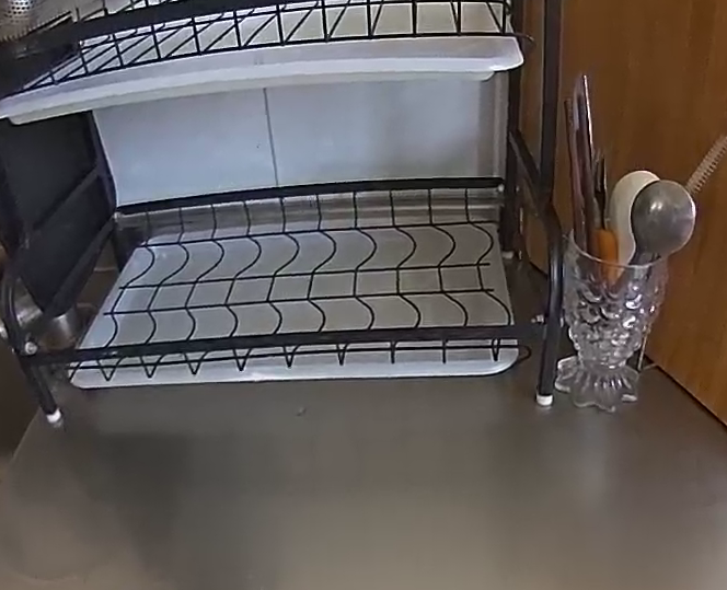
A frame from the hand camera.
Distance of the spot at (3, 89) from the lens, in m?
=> It's about 0.452 m away.
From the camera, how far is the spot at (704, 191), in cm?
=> Its depth is about 42.0 cm.
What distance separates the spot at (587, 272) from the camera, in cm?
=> Roughly 44.6 cm from the viewpoint.
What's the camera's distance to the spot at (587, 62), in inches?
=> That's 19.4 in.
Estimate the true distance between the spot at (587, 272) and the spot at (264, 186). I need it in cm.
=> Looks like 37.1 cm.
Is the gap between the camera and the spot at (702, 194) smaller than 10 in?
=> No
